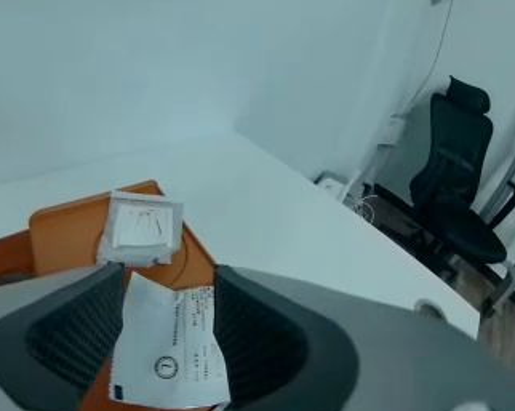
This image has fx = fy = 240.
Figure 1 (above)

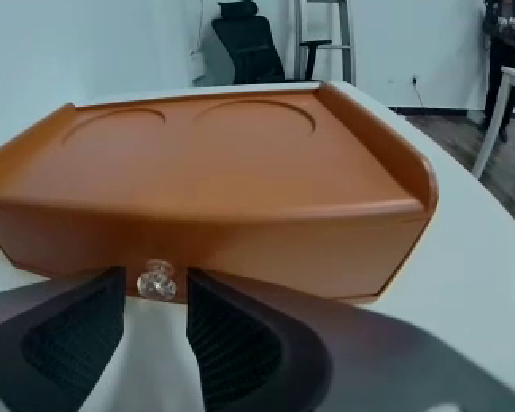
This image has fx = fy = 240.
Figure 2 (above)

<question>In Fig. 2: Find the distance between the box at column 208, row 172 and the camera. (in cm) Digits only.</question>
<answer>11.6</answer>
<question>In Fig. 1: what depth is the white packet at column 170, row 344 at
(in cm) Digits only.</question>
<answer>14.1</answer>
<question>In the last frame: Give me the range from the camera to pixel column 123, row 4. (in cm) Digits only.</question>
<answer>57.3</answer>
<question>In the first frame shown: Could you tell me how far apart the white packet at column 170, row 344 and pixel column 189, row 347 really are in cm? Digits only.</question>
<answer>1.2</answer>
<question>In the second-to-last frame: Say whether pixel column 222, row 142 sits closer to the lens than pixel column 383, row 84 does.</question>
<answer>yes</answer>
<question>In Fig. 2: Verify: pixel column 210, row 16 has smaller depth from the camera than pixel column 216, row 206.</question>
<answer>no</answer>
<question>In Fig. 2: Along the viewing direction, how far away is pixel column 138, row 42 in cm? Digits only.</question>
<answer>75.3</answer>
